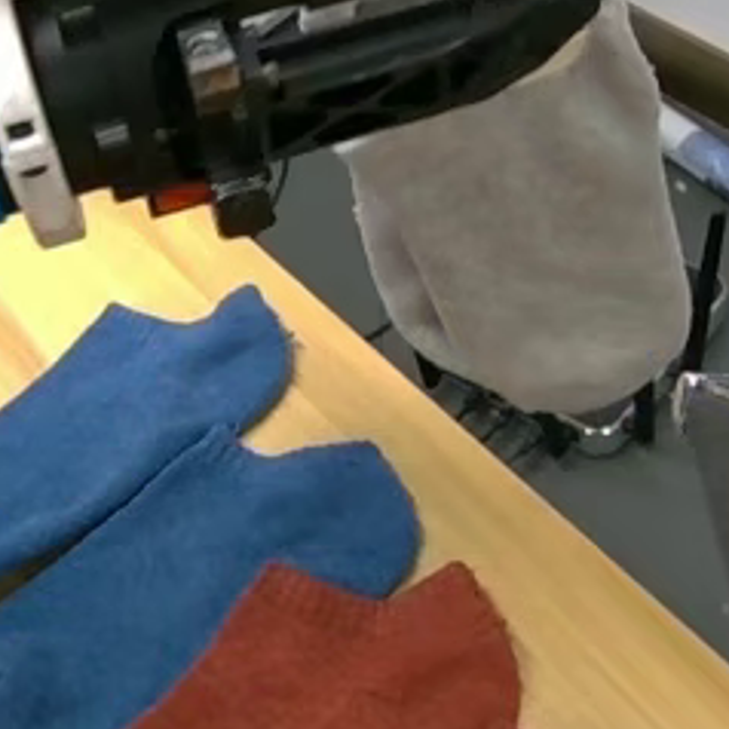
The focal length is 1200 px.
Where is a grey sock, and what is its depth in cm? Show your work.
Location: (528, 222)
Edge pixels: (382, 295), (666, 179)
Size in pixels = √((666 − 382)² + (295 − 179)²) = 307 px
True size ≈ 9.4 cm
Depth = focal length × true size / size in pixels = 1200 × 9.4 / 307 = 36.7 cm
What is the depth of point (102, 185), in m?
0.246
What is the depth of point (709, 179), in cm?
122.9
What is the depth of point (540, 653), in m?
0.363
